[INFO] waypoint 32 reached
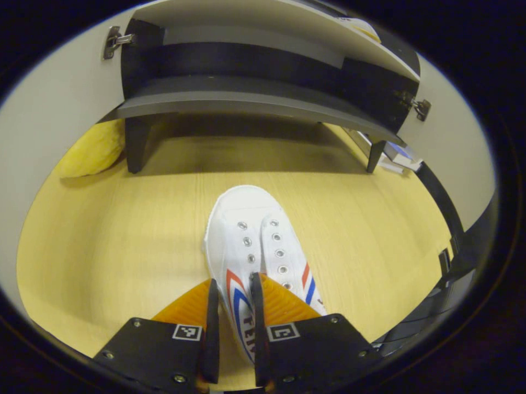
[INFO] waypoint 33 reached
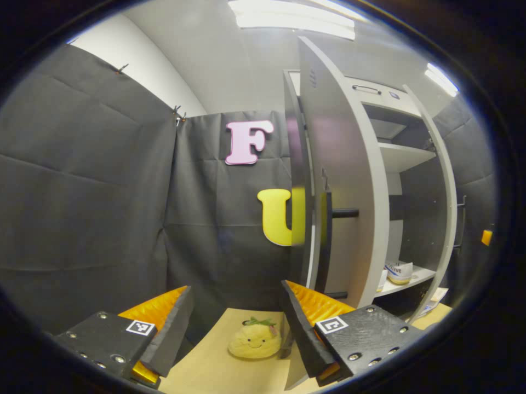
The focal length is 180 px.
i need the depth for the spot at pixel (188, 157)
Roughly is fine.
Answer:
1021 mm
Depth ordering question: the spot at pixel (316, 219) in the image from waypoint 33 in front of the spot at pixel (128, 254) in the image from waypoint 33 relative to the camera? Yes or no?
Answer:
yes
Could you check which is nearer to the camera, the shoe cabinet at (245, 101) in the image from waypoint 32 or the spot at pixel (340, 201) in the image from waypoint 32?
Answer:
the shoe cabinet at (245, 101) in the image from waypoint 32
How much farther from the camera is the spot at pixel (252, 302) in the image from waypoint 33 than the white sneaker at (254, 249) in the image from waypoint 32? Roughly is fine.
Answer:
696 mm
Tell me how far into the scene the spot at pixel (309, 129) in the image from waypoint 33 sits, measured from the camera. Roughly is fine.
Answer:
405 mm
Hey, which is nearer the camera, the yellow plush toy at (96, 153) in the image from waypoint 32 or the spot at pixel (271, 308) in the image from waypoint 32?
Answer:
the spot at pixel (271, 308) in the image from waypoint 32
